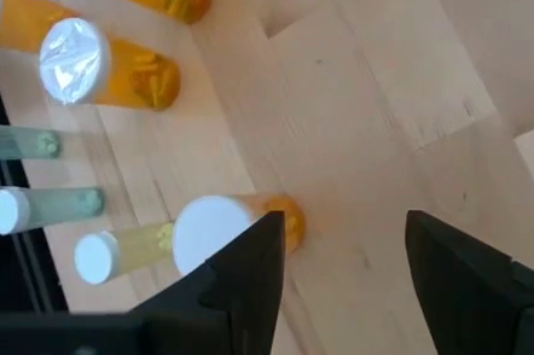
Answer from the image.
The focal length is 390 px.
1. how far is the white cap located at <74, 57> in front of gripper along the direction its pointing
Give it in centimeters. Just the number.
11.0
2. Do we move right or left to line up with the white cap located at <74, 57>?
left
